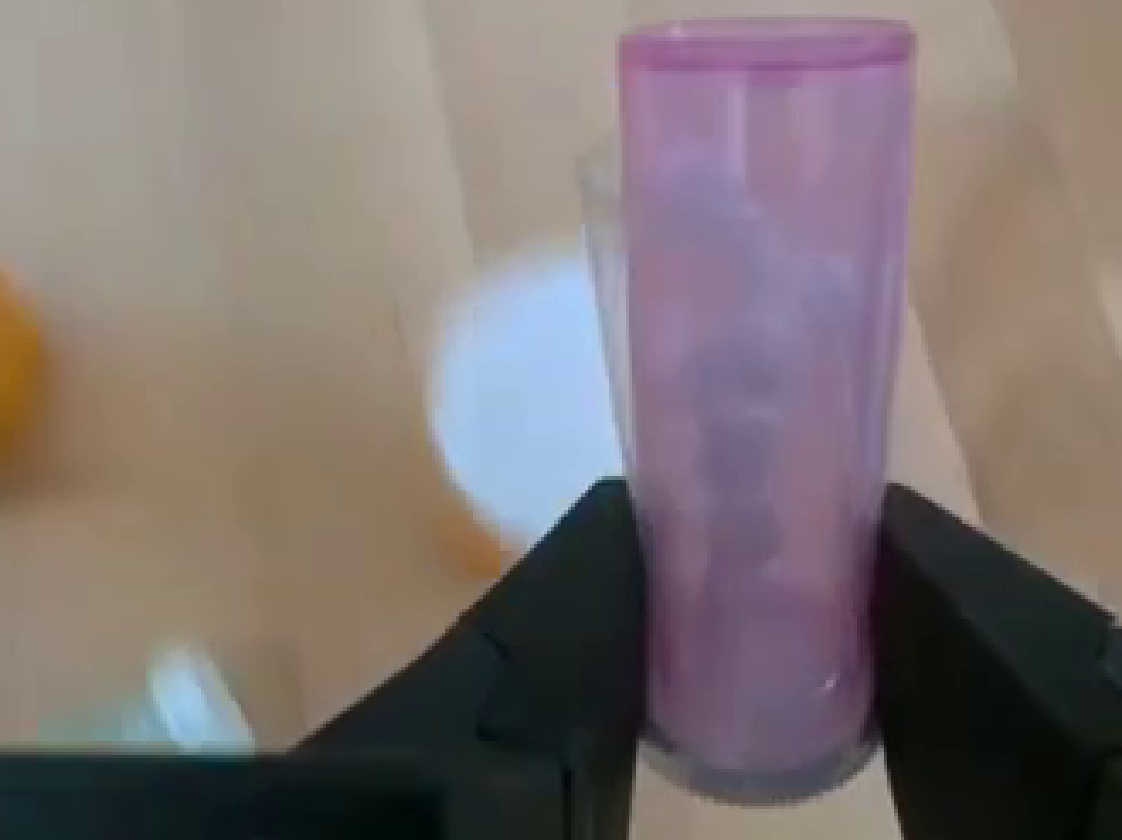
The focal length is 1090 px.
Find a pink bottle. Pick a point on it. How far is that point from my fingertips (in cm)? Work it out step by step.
Where the fingertips would meet: at (739, 552), depth ≈ 10.9 cm
Pink bottle: at (763, 375), depth ≈ 8.7 cm
Forward = object depth - fingertip depth = 8.7 - 10.9 = -2.2 cm
Right of the fingertips ≈ 0.0 cm
Down from the fingertips ≈ -1.8 cm
Distance = √(forward² + right² + down²) = √((-2.2)² + 0.0² + (-1.8)²) = 2.8 cm
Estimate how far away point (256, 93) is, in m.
0.230
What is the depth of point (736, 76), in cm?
8.0
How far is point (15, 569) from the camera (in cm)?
19.1
